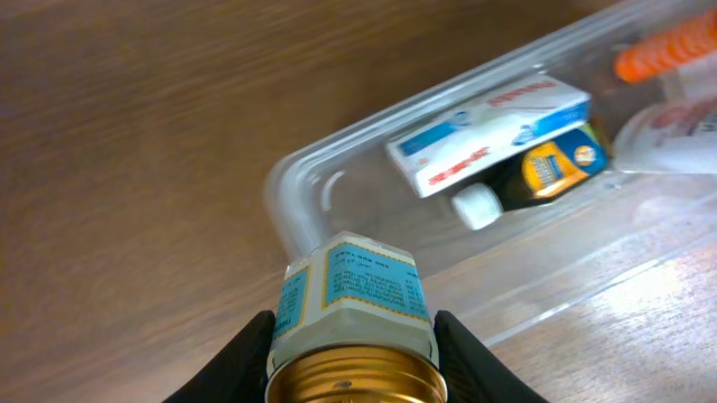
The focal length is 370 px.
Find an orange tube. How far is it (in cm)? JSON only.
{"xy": [686, 43], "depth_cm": 23.2}
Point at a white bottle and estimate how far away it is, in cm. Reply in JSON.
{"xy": [666, 141], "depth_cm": 24.2}
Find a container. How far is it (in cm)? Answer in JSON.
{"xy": [511, 272], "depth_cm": 29.2}
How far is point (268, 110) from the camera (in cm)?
27.3
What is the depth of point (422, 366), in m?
0.077
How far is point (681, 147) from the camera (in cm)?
23.0
